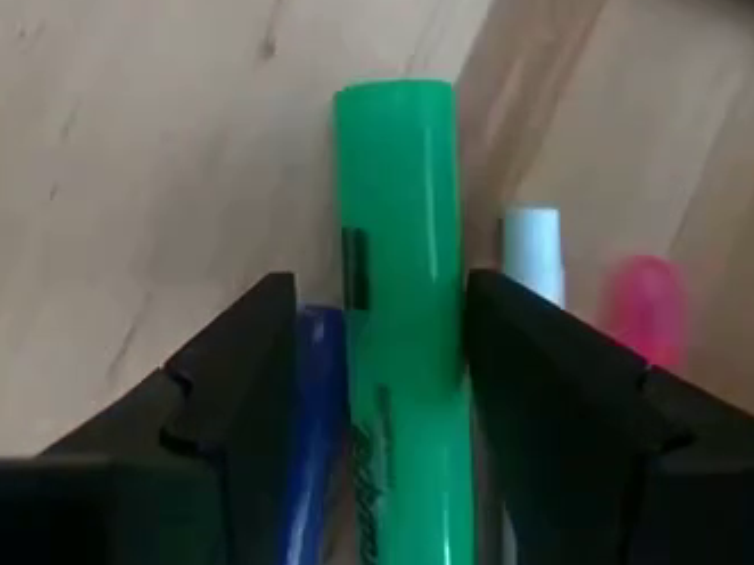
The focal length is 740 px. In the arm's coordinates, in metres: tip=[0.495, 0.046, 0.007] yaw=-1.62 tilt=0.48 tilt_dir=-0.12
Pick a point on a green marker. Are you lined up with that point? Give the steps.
Green marker: pixel (392, 115)
Where the gripper would land: (393, 301)
Error right in the image ≈ -0.002 m
Error up in the image ≈ 0.024 m
Image right, in the arm's axes = (cos(yaw), sin(yaw)) = (cos(-1.62), sin(-1.62)) = (-0.049, -0.999)
Image up, in the arm's axes = (-sin(yaw), cos(yaw)) = (0.999, -0.049)
Move = error right * image right + error up * image up = -0.002 * (-0.049, -0.999) + 0.024 * (0.999, -0.049) = (0.024, 0.001) m
Goal = tip + move = (0.495, 0.046) + (0.024, 0.001) = (0.519, 0.047) m
Distance to move = sqrt(0.024^2 + 0.001^2) = 0.024 m
Lined up (within 0.02 m)? 0.024 >= 0.02, so no
